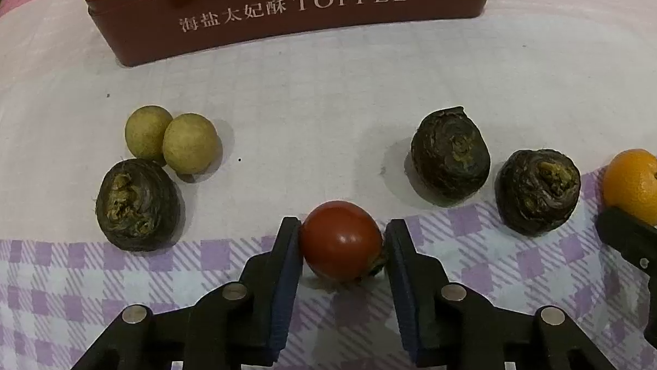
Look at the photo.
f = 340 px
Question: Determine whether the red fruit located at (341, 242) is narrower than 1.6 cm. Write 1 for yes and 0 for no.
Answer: 0

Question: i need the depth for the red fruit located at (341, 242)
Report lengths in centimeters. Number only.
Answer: 10.3

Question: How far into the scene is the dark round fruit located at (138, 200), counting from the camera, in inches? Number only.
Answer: 4.3

